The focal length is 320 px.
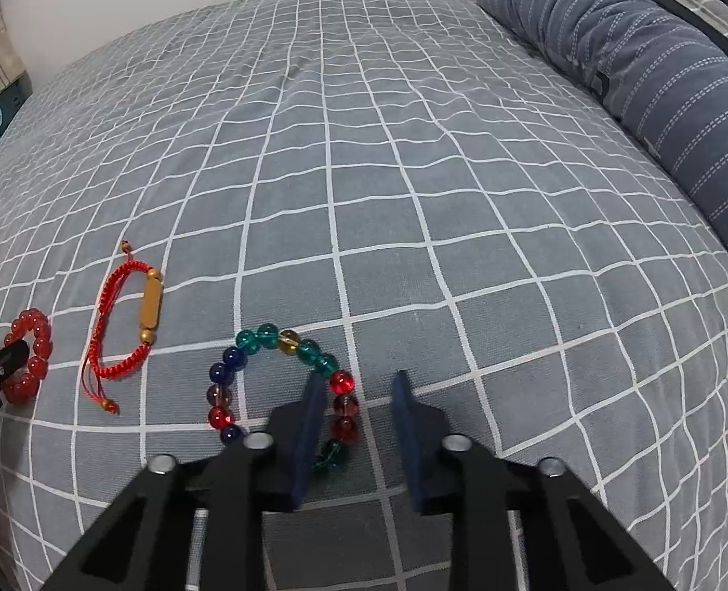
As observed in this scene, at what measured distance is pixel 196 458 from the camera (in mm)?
105

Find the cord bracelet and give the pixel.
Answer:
(119, 328)

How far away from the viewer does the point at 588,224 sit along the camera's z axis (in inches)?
7.09

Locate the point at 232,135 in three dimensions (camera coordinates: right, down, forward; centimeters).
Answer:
(-11.3, -14.0, 23.6)

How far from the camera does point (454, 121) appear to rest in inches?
9.84

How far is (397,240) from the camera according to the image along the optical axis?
16.7cm

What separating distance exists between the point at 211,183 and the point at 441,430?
0.208m

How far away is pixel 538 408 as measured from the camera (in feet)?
0.394

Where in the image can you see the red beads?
[31, 352]

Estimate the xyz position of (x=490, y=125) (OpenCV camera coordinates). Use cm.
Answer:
(11.7, -15.8, 25.0)

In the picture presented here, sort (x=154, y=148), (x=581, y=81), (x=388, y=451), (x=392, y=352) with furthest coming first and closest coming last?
(x=581, y=81), (x=154, y=148), (x=392, y=352), (x=388, y=451)

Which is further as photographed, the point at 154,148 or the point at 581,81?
the point at 581,81

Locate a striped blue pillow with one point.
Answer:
(665, 100)

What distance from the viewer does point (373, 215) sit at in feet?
0.578

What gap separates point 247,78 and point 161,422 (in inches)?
15.63

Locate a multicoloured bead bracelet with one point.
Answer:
(270, 339)

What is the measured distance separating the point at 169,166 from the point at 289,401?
0.221 m

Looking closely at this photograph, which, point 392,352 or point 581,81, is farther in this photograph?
point 581,81

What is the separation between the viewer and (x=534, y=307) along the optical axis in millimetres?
145

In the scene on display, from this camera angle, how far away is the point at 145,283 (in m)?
0.150

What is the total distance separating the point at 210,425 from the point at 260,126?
24.0 cm
